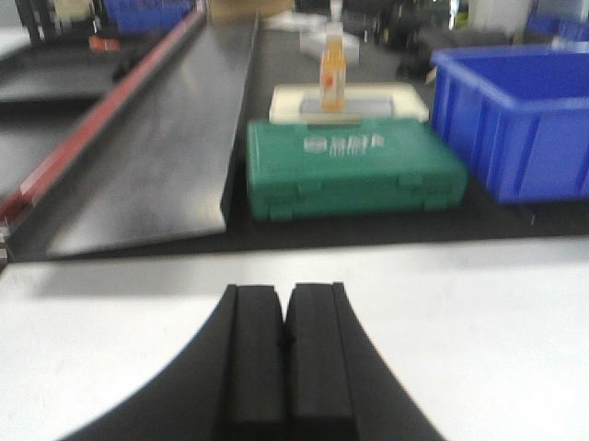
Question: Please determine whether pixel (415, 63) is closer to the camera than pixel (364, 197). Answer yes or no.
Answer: No

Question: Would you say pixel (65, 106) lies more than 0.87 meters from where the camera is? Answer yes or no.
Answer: Yes

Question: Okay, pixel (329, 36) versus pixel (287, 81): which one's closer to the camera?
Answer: Looking at pixel (329, 36) and pixel (287, 81), the camera sits closer to pixel (329, 36).

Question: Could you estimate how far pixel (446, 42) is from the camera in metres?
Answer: As far as I can tell, pixel (446, 42) is 1.38 meters from the camera.

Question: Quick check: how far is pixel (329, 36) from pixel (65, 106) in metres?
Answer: distance from pixel (329, 36) to pixel (65, 106) is roughly 0.93 meters

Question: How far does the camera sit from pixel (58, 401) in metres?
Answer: The range from the camera to pixel (58, 401) is 0.50 meters.

